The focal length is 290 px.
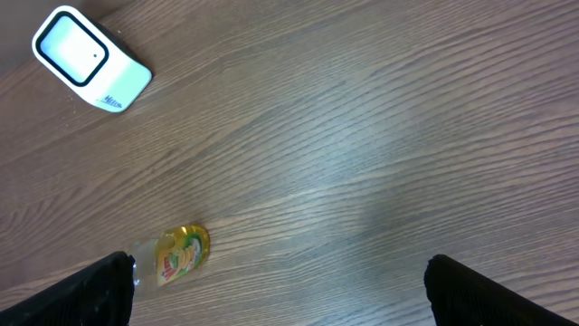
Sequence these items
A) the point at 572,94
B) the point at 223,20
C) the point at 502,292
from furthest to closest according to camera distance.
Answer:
1. the point at 223,20
2. the point at 572,94
3. the point at 502,292

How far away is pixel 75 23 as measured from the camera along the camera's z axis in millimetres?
388

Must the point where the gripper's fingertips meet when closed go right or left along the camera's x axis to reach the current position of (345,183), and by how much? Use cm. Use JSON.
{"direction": "right", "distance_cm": 7.5}

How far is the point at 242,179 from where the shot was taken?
41.0 centimetres

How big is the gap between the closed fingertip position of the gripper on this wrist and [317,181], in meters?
0.294

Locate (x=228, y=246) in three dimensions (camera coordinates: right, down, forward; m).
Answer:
(-0.082, 0.119, 0.411)

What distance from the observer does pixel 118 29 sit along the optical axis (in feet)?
1.549

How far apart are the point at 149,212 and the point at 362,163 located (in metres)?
0.321

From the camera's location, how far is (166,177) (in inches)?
17.29

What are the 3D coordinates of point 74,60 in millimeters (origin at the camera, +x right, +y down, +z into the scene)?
(-291, -139, 398)

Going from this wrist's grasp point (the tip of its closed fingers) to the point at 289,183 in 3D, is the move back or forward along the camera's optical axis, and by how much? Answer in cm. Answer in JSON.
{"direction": "forward", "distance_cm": 30.0}

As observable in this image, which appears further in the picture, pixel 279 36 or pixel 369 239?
pixel 279 36

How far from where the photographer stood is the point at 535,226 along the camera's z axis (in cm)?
32.6

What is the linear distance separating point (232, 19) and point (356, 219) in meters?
0.332

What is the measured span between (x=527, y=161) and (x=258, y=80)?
0.345 m

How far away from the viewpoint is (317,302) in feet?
1.243

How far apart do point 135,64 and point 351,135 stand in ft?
1.041

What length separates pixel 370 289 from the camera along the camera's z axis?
364mm

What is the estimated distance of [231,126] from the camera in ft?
1.373

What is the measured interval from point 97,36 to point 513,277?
0.595 meters

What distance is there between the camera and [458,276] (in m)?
0.080

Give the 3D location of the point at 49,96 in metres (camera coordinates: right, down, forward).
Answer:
(-0.409, -0.112, 0.500)

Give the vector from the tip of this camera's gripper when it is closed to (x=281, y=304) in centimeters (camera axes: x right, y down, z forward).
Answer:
(-0.7, 15.6, 29.5)

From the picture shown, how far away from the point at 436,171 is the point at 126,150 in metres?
0.446

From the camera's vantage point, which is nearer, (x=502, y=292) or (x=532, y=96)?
(x=502, y=292)

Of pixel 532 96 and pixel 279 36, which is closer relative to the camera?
pixel 532 96

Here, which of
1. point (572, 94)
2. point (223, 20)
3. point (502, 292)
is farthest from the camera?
point (223, 20)
